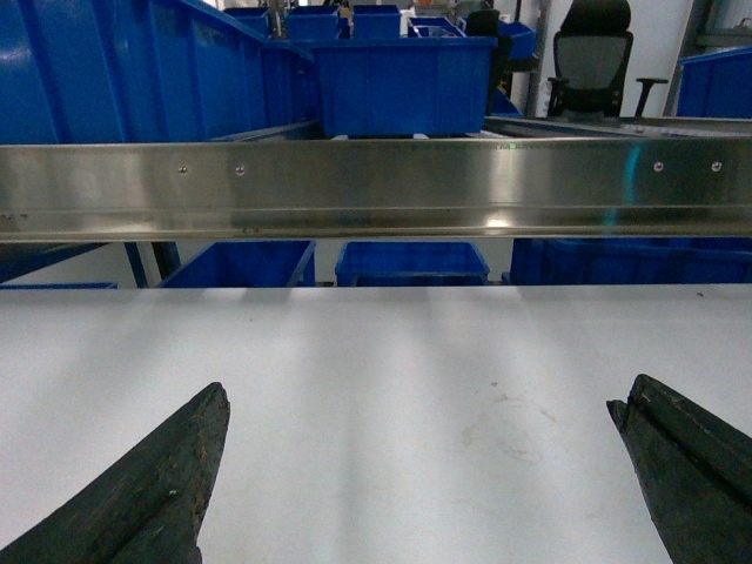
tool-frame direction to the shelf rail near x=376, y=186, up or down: Down
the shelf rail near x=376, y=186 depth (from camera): 18.8 inches
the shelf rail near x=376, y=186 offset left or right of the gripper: Left 0.7 inches
